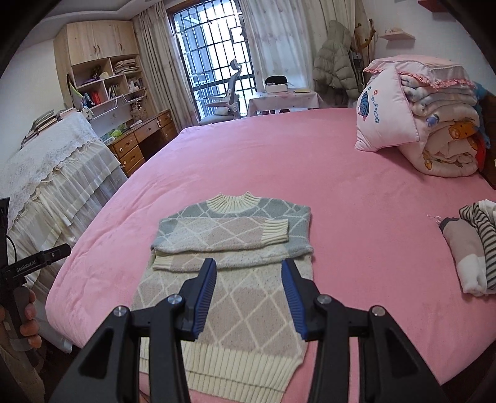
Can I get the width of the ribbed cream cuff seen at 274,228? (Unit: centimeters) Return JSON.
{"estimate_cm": 6.2}

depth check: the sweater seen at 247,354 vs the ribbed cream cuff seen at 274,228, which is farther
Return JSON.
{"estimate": "ribbed cream cuff"}

